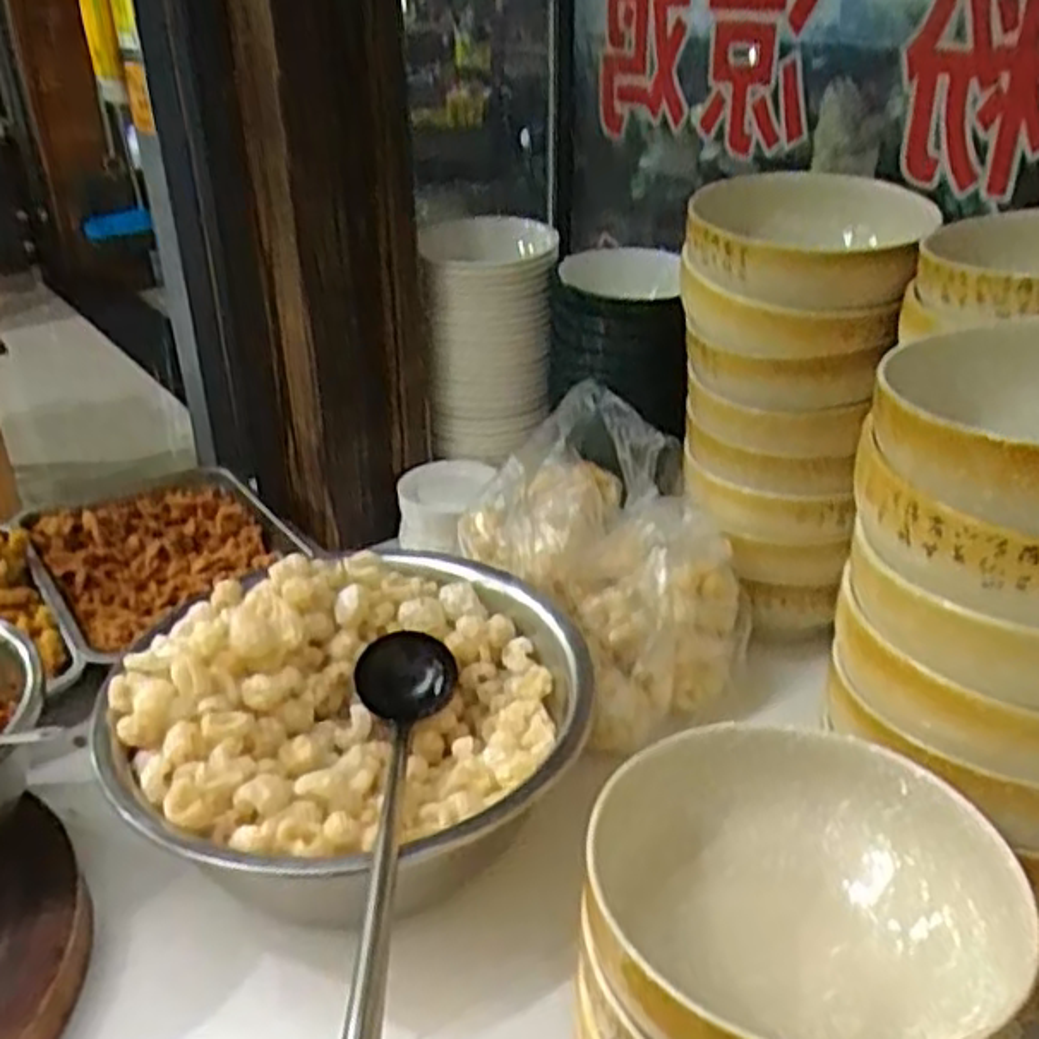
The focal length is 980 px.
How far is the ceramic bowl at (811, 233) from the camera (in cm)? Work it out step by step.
Opposite edges: (687, 206), (936, 229)
Real size ≈ 21.3 cm
Size in the image = sqrt((936 - 687)^2 + (229 - 206)^2) = 250 px
Depth = focal length * real size / size in the image = 980 * 21.3 / 250 = 83.5 cm
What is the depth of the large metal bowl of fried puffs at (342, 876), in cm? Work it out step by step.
Opposite edges: (91, 731), (589, 731)
Real size ≈ 39.2 cm
Size in the image = 589 - 91 = 498 px
Depth = focal length * real size / size in the image = 980 * 39.2 / 498 = 77.1 cm
